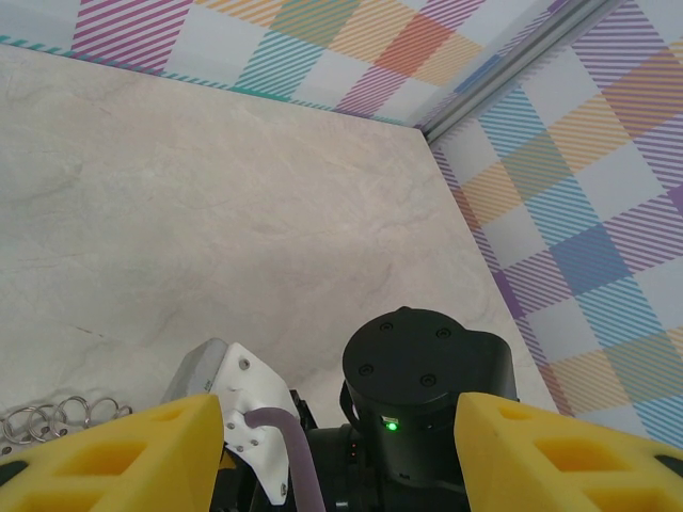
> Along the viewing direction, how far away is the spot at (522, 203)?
about 719 millimetres
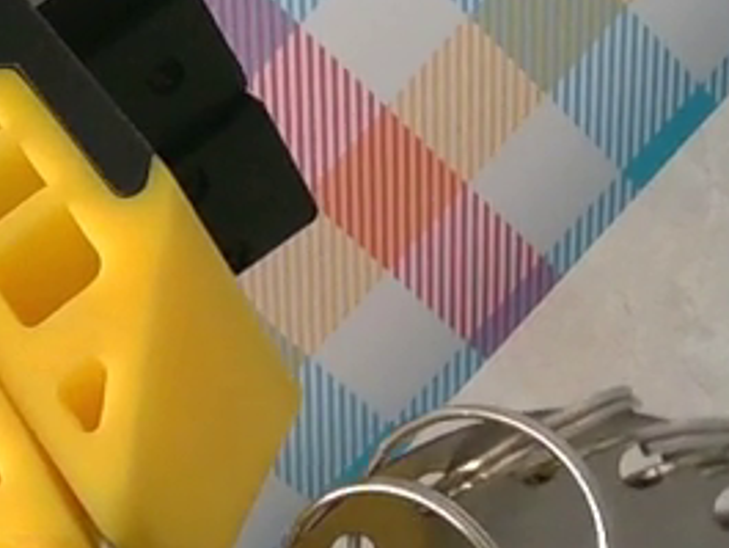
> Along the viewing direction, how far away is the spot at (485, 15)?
about 803 millimetres
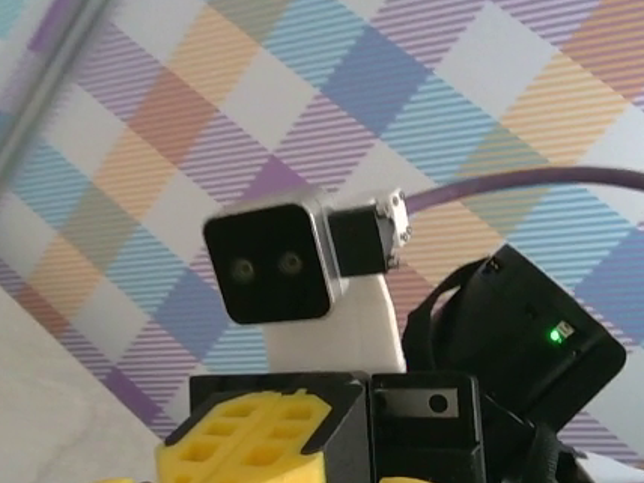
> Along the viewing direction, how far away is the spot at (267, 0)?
about 697 millimetres
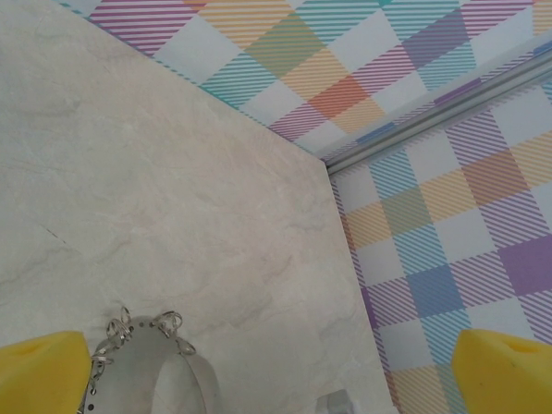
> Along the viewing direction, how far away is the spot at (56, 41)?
about 351 millimetres
